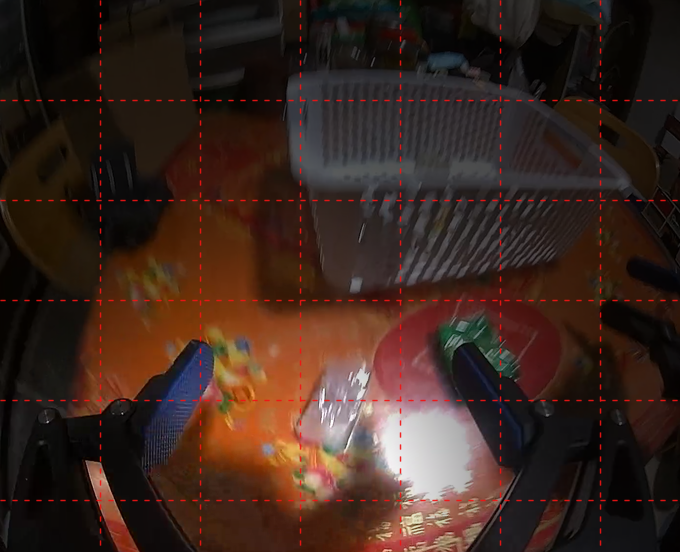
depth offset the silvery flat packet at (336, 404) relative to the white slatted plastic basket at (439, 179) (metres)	0.045
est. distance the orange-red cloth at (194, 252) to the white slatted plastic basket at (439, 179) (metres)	0.243
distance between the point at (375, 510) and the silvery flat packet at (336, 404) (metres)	0.085
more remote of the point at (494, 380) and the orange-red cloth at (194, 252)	orange-red cloth at (194, 252)
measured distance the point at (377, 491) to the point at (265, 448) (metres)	0.082
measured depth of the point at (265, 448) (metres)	0.179
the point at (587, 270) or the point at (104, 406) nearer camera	point at (104, 406)
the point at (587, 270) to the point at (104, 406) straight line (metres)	0.528
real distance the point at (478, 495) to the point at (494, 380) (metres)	0.151
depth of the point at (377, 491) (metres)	0.163
